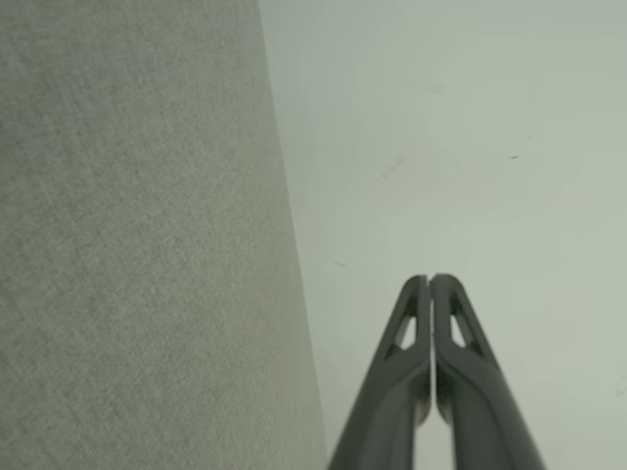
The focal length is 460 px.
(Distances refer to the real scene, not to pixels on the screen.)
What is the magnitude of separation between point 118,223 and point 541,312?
585 millimetres

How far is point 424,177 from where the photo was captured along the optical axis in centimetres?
59.6

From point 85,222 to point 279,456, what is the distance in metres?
0.262

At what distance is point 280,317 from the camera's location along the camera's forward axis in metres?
0.365

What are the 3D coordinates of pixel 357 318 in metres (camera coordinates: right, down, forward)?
(0.072, 0.138, 0.765)

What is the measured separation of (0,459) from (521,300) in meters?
0.600

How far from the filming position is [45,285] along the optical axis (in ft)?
0.537

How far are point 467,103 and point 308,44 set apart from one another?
0.201 meters

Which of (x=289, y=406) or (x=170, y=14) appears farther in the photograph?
(x=289, y=406)

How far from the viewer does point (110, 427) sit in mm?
191

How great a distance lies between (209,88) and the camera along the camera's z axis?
0.255 m

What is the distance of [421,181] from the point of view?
0.600 metres

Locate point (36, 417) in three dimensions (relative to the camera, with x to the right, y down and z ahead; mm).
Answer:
(-85, 57, 163)

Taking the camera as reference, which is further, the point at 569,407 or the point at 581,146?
the point at 569,407

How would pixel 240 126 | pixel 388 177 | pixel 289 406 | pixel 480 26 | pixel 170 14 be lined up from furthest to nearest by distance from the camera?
1. pixel 388 177
2. pixel 480 26
3. pixel 289 406
4. pixel 240 126
5. pixel 170 14

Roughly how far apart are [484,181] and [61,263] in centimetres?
51.2

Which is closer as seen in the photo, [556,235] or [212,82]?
[212,82]

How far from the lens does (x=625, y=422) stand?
65.6 centimetres

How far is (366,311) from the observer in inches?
29.66

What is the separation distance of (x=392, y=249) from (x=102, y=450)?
524mm

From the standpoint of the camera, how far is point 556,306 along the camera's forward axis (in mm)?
597

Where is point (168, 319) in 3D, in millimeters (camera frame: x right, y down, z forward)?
(-63, 37, 222)

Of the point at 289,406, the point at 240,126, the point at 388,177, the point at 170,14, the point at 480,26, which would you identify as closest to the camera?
the point at 170,14
